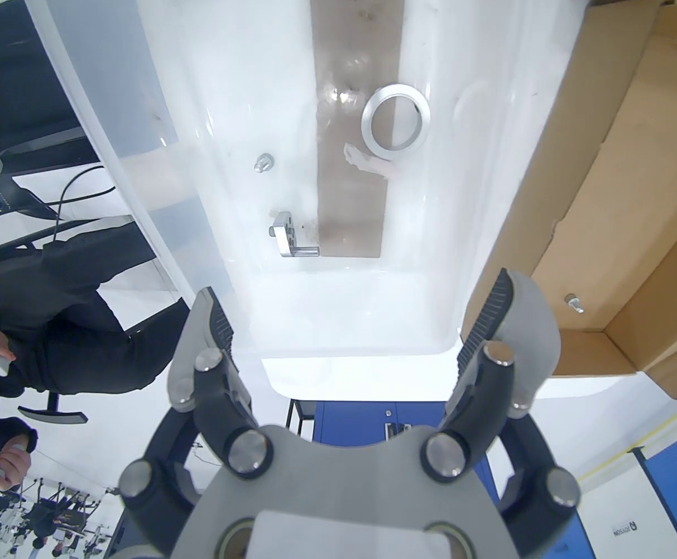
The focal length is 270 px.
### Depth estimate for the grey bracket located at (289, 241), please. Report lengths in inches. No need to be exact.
Roughly 10in from the viewpoint.

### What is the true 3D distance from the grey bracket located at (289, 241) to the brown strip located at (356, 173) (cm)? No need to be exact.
It's about 8cm.

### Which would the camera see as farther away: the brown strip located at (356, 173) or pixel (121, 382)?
Farther: pixel (121, 382)

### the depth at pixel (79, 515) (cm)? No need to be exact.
Estimated at 406cm.

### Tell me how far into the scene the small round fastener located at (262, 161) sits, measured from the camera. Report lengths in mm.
Maybe 206mm.

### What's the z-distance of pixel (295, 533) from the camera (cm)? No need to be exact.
About 5cm from the camera.

